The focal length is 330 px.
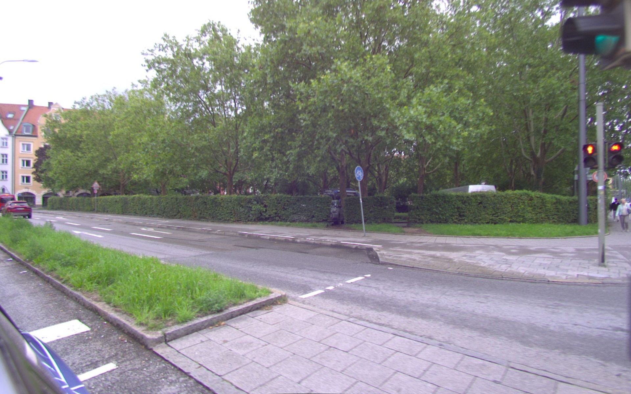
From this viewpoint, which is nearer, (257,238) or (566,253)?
(566,253)

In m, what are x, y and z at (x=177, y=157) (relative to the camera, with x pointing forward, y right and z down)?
(23.20, -9.40, -2.66)

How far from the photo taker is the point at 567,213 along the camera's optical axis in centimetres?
1836

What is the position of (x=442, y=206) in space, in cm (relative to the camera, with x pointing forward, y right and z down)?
(1789, 720, 57)

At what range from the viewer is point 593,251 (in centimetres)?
955

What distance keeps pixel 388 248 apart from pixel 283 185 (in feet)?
163

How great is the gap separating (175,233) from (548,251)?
659 inches

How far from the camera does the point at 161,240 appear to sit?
14.0m

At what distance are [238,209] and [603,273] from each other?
18195 mm

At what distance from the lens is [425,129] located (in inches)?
435

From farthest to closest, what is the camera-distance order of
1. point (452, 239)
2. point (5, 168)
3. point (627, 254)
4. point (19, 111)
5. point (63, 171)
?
point (19, 111) > point (5, 168) > point (63, 171) > point (452, 239) > point (627, 254)

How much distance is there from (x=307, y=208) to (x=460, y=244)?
31.6 ft

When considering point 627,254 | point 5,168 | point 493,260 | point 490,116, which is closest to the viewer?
point 493,260

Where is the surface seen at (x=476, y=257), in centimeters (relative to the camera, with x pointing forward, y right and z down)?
(886, 448, 161)

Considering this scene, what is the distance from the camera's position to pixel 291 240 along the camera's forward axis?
43.7ft

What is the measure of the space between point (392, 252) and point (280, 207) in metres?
11.0

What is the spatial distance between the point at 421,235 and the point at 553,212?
9835 mm

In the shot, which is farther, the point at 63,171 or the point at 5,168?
the point at 5,168

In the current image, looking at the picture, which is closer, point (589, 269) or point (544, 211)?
point (589, 269)

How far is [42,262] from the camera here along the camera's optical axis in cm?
708

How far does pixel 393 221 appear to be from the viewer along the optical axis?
18340 millimetres

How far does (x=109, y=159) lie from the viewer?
44.8 metres

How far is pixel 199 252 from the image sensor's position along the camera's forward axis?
34.4 feet
